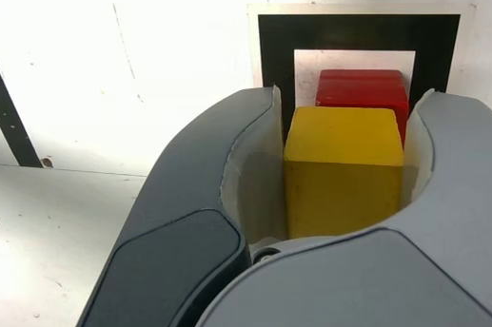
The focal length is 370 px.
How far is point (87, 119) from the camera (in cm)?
24.0
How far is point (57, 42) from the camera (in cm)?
21.5
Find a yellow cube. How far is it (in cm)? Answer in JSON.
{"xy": [344, 158], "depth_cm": 12.1}
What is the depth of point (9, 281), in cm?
35.7
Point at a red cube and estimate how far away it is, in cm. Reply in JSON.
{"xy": [342, 88], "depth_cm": 17.4}
